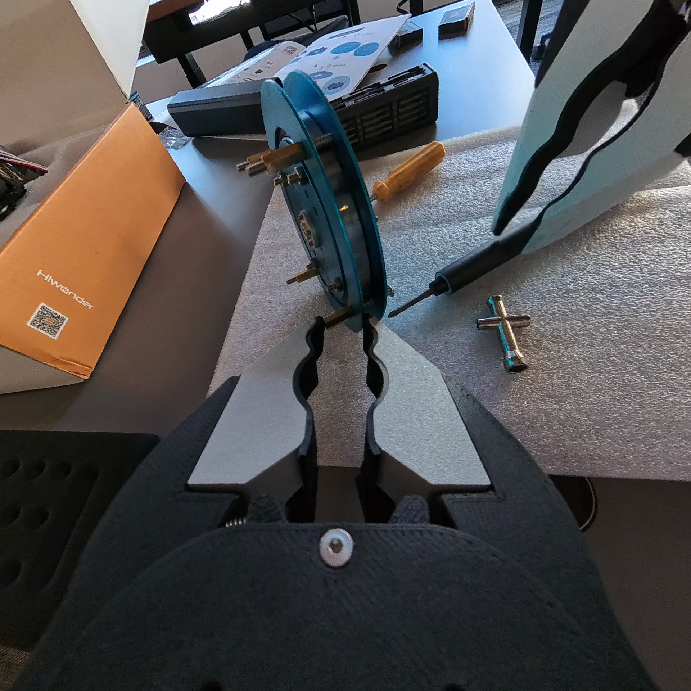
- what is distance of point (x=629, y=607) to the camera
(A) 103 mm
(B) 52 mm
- A
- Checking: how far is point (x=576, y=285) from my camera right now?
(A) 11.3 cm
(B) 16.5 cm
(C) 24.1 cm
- B
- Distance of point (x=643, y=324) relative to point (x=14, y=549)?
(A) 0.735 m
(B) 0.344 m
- B
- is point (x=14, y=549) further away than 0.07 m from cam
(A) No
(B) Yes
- B
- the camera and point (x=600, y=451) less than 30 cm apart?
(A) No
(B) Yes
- B
